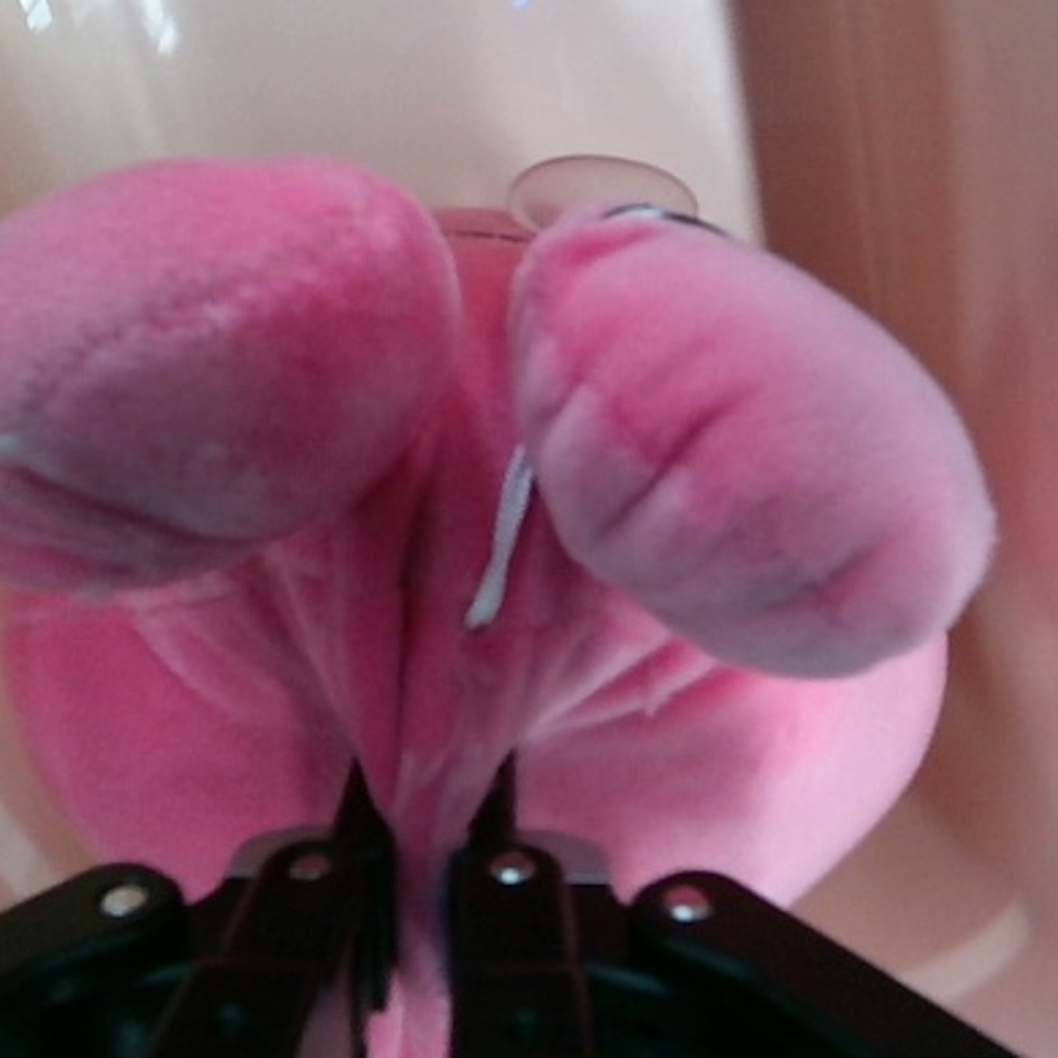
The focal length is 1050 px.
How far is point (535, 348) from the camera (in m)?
0.134
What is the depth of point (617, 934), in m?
0.111
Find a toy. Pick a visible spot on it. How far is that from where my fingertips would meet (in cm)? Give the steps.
Where the fingertips would meet: at (445, 793), depth ~ 16.4 cm
Toy: at (329, 473), depth ~ 13.0 cm
Ahead = object depth - fingertip depth = 13.0 - 16.4 = -3.4 cm
Right of the fingertips ~ -1.2 cm
Down from the fingertips ~ -5.2 cm
Total distance = sqrt(ahead**2 + right**2 + down**2) = sqrt((-3.4)**2 + (-1.2)**2 + (-5.2)**2) = 6.3 cm
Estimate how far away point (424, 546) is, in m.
0.139
